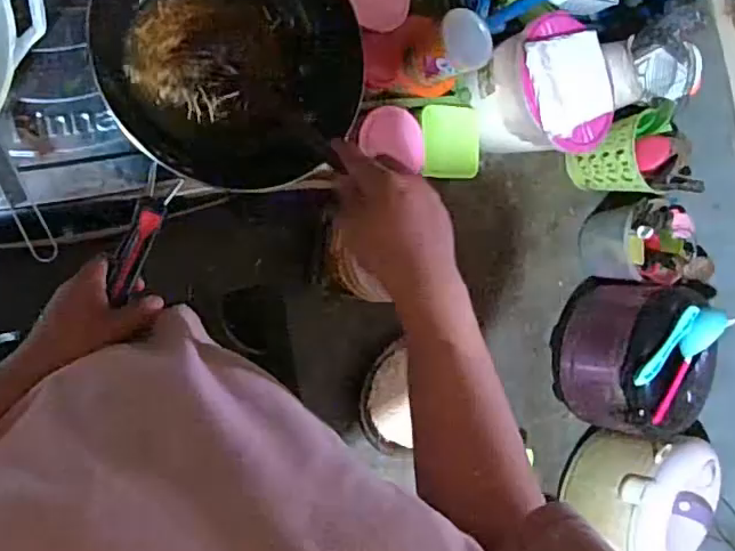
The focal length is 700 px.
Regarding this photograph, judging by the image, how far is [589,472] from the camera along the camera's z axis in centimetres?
126.6

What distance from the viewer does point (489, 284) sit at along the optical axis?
4.098ft

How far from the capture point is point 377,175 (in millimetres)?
571

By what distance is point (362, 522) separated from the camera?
1.112ft

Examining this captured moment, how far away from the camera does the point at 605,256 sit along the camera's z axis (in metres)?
1.284

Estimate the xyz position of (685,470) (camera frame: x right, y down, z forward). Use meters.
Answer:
(0.586, 0.356, 1.140)

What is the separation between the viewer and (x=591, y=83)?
1001 millimetres

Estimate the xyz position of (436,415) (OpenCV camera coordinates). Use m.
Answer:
(0.056, 0.109, 0.541)

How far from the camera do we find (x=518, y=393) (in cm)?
126.9

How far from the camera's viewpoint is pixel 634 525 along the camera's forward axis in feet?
3.694

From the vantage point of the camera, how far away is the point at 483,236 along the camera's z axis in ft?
4.045
